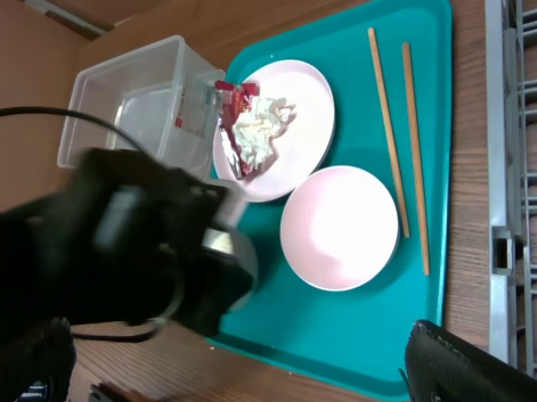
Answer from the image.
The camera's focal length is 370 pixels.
Along the hand's own axes, what displacement gets it to the white plate at x=289, y=79?

About 6.1 centimetres right, 2.1 centimetres up and 41.9 centimetres forward.

what depth is the bowl at x=339, y=229 at

Approximately 38.4 centimetres.

What's the lateral misalignment of the bowl at x=339, y=229 relative to the jaws?

Close to 10.3 centimetres right.

